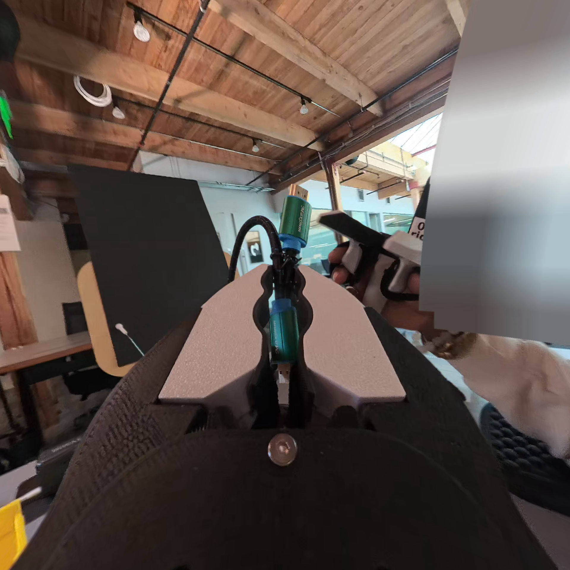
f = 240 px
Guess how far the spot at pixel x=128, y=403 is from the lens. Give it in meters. 0.062
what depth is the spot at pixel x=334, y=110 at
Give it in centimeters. 404.8
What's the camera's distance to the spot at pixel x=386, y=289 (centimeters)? 19.4
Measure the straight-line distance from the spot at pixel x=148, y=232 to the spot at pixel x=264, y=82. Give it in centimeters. 371.1
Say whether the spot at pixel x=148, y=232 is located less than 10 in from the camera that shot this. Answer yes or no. No
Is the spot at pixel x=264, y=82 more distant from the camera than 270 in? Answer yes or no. No
